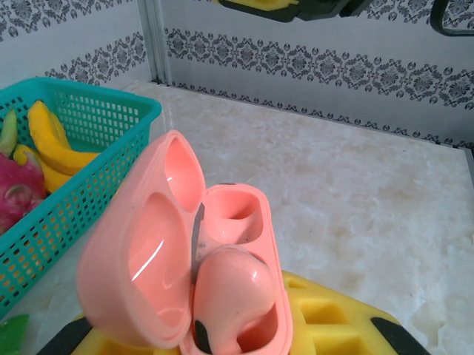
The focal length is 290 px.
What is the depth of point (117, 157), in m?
0.360
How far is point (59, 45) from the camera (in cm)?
51.1
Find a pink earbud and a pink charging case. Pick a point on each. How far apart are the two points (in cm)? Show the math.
Pink earbud: at (234, 292), depth ~ 5.6 cm
Pink charging case: at (135, 288), depth ~ 4.9 cm
Offset in the image plane ~ 1.7 cm
Depth offset = 5.6 - 4.9 = 0.7 cm
Distance = sqrt(offset in the image plane**2 + depth offset**2) = sqrt(1.7**2 + 0.7**2) = 1.8 cm
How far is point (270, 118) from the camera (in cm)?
58.3
